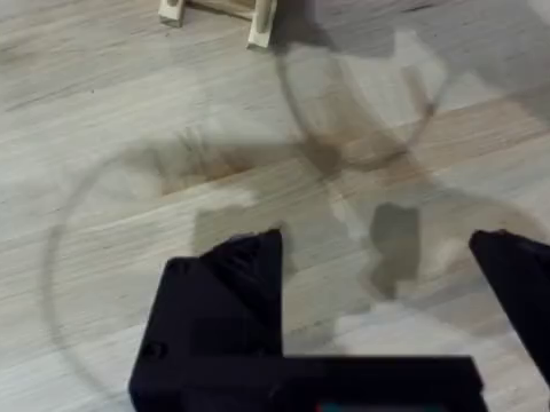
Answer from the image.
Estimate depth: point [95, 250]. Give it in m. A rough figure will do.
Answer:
approximately 0.32m
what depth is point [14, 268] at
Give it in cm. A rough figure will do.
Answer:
approximately 32cm
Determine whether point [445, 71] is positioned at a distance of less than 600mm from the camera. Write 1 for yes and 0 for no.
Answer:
1
